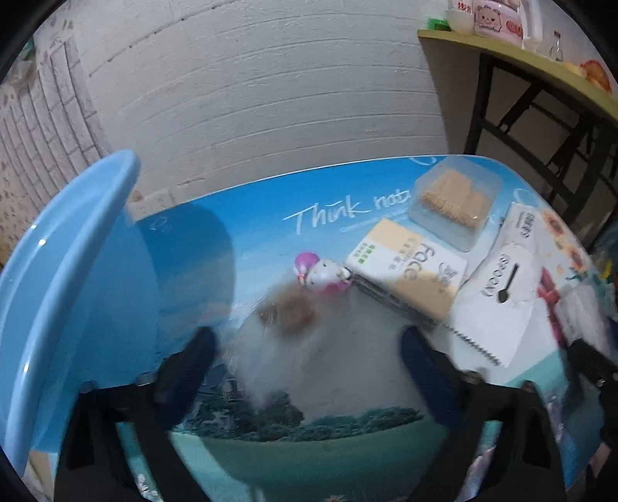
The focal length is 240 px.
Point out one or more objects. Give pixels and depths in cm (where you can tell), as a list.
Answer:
- small pink toy [318,270]: 13.1 cm
- white spoon packet [498,290]: 10.7 cm
- tissue pack [406,274]: 11.7 cm
- blue basin [69,278]
- clear toothpick box [452,201]

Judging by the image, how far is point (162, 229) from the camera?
208 mm

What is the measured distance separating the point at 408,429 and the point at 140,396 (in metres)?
0.114

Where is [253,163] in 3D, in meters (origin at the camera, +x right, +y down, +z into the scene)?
(-0.159, -0.285, 0.640)

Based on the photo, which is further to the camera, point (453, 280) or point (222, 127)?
point (222, 127)

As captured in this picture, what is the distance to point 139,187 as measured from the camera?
0.599 m

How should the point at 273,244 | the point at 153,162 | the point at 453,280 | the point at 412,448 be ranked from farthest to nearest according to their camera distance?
the point at 153,162, the point at 273,244, the point at 453,280, the point at 412,448

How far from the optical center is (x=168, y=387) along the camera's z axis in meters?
0.061

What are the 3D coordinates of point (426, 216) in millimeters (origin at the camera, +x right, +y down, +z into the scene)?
(97, -37, 174)

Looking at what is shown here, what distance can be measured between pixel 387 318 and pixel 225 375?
9.6 cm

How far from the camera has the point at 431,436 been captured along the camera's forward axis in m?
0.081

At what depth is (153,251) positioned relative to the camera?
7.47 inches

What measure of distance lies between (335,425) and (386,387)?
3.2 centimetres

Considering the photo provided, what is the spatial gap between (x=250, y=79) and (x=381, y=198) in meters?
0.508

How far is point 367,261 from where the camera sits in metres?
0.125

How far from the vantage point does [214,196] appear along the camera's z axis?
230mm

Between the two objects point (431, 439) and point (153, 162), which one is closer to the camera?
point (431, 439)

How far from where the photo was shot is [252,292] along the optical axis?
0.487 feet
